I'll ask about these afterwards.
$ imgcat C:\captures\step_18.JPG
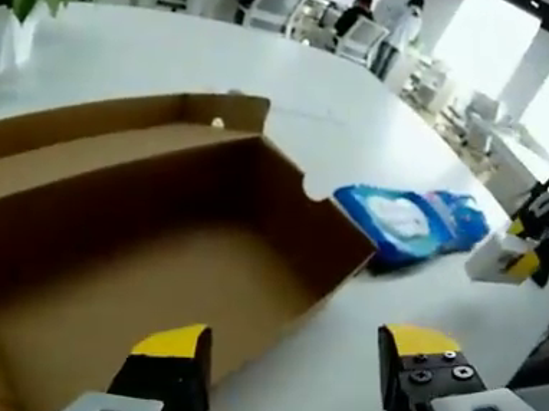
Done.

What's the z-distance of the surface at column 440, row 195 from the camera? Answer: 43 cm
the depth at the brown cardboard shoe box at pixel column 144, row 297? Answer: 22 cm
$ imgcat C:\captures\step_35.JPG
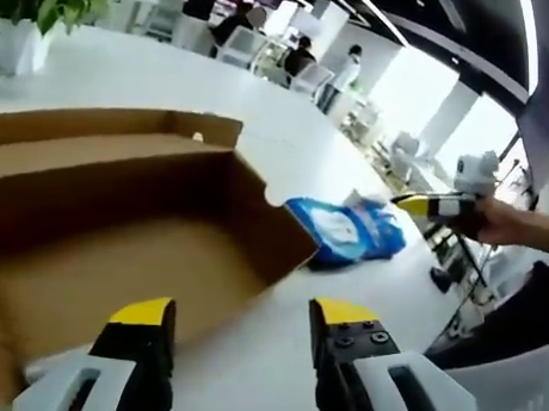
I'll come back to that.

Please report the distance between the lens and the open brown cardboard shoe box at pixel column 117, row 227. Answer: 23 cm
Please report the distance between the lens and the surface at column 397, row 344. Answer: 34 cm
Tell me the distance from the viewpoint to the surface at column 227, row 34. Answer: 220 cm
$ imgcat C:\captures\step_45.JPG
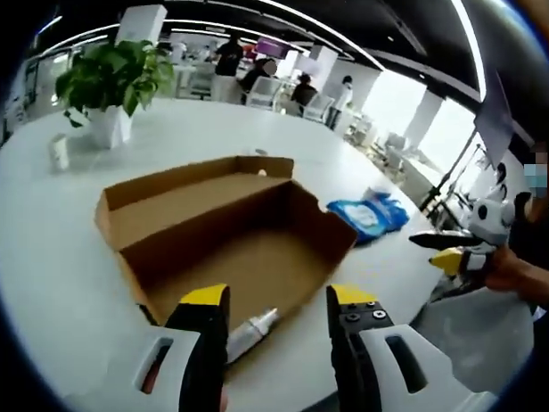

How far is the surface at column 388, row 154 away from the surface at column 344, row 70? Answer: 395 cm
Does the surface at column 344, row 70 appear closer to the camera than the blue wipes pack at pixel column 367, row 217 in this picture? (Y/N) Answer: N
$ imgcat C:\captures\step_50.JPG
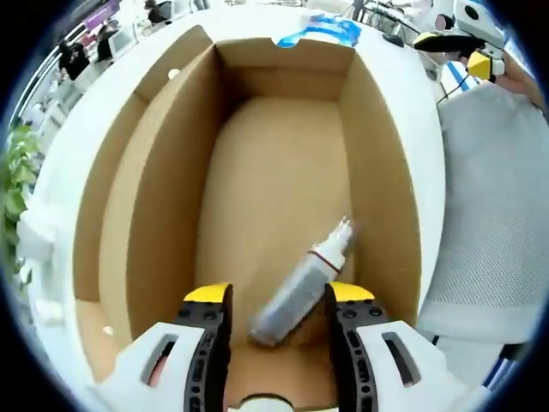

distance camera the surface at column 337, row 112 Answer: 20 cm
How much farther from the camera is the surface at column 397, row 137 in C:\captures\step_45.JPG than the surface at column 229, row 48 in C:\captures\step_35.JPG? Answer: 119 cm
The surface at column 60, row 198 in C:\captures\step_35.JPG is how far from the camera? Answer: 15 cm
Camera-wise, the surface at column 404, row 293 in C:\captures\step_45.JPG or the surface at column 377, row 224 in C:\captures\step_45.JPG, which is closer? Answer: the surface at column 404, row 293 in C:\captures\step_45.JPG
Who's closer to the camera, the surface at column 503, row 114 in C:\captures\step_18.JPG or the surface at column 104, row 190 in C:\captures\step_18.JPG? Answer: the surface at column 104, row 190 in C:\captures\step_18.JPG
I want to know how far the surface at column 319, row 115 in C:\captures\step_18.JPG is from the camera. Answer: 59 cm
